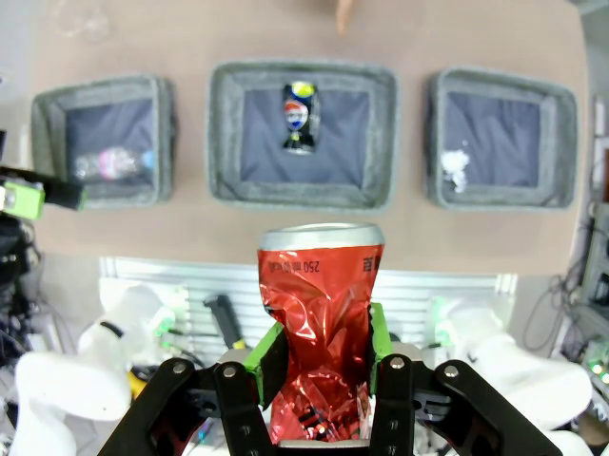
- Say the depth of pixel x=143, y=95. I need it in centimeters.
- The depth is 54.6cm.
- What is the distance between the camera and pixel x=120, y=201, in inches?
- 21.4in from the camera.
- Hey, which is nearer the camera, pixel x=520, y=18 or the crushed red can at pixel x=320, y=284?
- The nearer one is the crushed red can at pixel x=320, y=284.
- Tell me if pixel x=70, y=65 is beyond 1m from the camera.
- nope
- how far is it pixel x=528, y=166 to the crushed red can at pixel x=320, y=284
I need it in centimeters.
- The distance is about 61.3cm.
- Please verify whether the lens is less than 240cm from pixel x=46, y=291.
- yep
